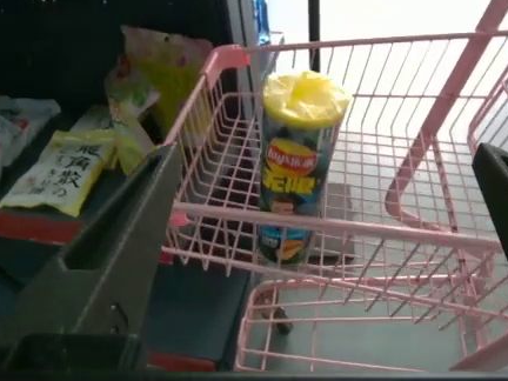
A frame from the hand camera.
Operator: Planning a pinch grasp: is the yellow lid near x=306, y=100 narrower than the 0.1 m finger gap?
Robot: yes
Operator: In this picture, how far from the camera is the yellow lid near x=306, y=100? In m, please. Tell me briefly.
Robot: It's about 0.281 m away.
